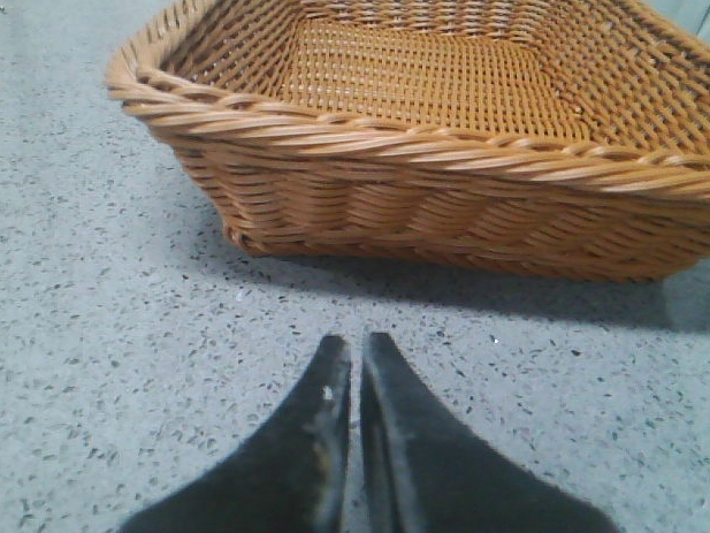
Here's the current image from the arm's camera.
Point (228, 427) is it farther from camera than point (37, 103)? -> No
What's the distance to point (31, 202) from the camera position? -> 0.22m
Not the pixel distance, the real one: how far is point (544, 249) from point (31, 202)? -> 0.19m
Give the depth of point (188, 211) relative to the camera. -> 0.22m
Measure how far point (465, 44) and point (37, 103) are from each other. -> 0.28m
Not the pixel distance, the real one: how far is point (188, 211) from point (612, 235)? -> 0.15m
